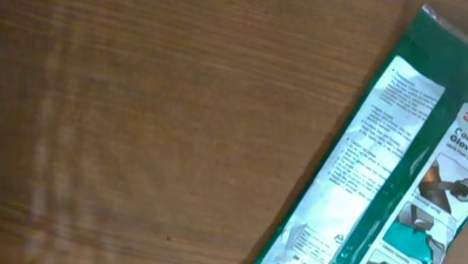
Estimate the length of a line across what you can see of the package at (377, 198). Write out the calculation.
True size: about 12.5 cm
Edge pixels: (324, 162), (448, 246)
Apparent size = sqrt((448 - 324)^2 + (246 - 162)^2) = 150 px
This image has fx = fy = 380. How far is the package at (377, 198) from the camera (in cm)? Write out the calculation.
Distance from the camera = focal length * true size / apparent size = 380 * 12.5 / 150 = 31.7 cm
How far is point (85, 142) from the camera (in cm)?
31.9
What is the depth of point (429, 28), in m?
0.33
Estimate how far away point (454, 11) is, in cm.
32.9
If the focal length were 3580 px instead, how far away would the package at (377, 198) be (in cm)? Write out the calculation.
Distance from the camera = focal length * true size / apparent size = 3580 * 12.5 / 150 = 298.3 cm
